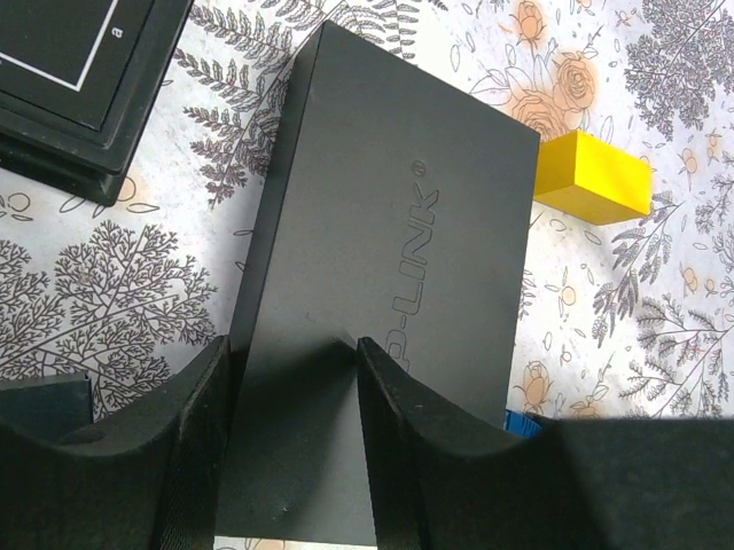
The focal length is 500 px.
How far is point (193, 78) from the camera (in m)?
0.164
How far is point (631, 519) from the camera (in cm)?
3.1
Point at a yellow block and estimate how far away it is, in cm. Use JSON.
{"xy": [592, 178], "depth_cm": 20.7}
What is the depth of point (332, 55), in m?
0.157
